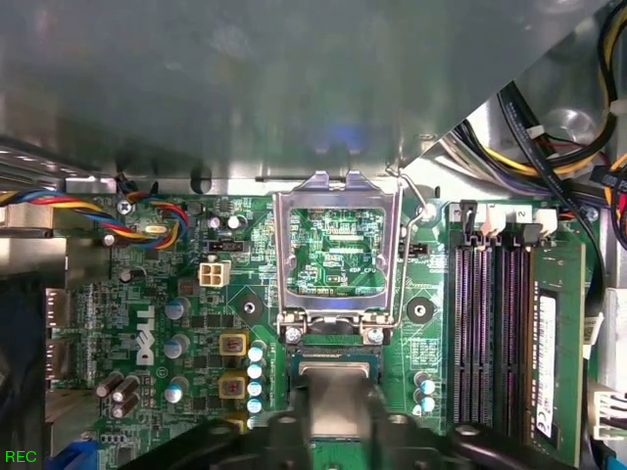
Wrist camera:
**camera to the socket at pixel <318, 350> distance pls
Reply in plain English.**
Looks like 17 centimeters.

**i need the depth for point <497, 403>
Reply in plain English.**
17 centimeters from the camera.

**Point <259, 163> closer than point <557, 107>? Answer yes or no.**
Yes.

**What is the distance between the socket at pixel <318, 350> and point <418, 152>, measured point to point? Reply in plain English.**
About 9 centimeters apart.

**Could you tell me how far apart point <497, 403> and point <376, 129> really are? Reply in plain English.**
That's roughly 14 centimeters.

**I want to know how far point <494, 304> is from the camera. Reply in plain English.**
Somewhere near 17 centimeters.

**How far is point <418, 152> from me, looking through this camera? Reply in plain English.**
Maybe 12 centimeters.

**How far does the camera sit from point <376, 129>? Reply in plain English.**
Around 10 centimeters.

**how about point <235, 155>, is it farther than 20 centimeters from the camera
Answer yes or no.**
No.

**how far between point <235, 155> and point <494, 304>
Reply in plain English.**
13 centimeters or so.

